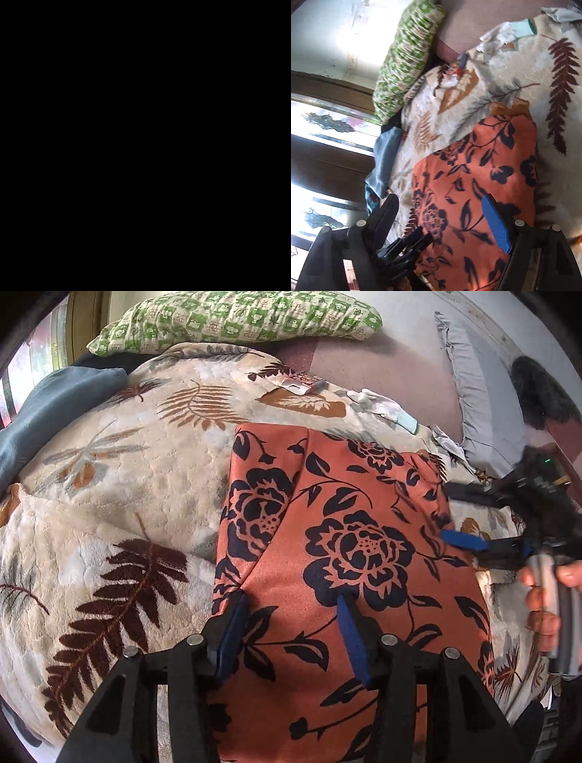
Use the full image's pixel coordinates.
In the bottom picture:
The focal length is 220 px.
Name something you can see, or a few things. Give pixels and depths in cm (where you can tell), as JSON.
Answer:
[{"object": "grey pillow", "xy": [479, 399]}, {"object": "blue cloth", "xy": [54, 411]}, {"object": "cream leaf-patterned blanket", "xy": [108, 494], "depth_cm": 14.6}, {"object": "green patterned pillow", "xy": [236, 319]}]

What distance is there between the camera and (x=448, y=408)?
0.41 metres

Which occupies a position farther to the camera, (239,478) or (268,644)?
(239,478)

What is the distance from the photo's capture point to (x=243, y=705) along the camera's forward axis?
8.5 cm

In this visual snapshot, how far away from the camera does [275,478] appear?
0.15 meters

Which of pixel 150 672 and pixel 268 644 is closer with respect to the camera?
pixel 150 672

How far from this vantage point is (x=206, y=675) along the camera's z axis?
0.202 ft

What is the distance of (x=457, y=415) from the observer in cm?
40.6

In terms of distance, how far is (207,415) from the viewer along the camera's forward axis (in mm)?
249

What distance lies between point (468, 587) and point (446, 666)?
12.9 centimetres

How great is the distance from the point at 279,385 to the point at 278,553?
375 mm

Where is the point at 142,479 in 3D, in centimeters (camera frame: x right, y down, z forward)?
(-14.0, -5.9, 17.3)

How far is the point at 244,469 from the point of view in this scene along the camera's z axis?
5.62 inches

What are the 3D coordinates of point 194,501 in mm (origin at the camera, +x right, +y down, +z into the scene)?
(-83, -35, 180)

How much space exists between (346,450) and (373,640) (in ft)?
0.54

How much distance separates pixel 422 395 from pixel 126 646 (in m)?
0.70

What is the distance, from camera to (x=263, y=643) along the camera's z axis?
104mm

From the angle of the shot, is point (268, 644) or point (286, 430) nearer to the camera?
point (268, 644)
